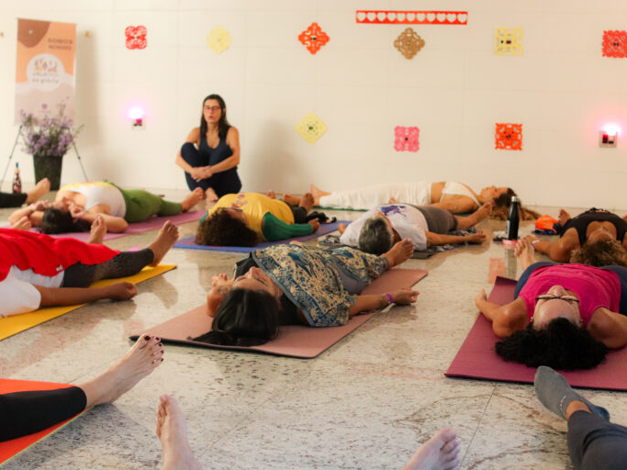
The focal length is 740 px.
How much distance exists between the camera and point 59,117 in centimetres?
878

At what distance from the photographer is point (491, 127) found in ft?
26.6

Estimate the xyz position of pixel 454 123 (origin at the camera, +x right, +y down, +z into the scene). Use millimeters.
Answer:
(1562, -1233, 8177)

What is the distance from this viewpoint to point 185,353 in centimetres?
288

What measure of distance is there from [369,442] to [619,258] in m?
2.70

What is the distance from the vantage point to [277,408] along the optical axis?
2.36 m

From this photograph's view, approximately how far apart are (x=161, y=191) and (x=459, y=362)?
257 inches

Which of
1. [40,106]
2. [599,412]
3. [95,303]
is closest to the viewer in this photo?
[599,412]

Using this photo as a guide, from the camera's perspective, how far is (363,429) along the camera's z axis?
221cm

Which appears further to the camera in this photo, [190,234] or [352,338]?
[190,234]

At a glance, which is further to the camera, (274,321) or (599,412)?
(274,321)

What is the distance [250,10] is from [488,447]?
730cm

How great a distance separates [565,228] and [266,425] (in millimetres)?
3454

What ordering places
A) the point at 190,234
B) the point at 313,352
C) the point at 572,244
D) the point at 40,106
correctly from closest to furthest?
the point at 313,352 < the point at 572,244 < the point at 190,234 < the point at 40,106

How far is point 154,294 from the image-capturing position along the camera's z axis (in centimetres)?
385

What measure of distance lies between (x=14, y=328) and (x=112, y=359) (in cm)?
61

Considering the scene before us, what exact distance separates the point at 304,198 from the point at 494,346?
3.76 meters

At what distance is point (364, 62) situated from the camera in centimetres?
832

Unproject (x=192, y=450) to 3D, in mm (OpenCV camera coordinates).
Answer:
(-327, 581, 1991)

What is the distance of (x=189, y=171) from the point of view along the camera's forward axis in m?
7.99

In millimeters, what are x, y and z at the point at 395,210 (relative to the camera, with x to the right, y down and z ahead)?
(562, -167, 5087)

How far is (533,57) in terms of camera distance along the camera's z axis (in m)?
7.95
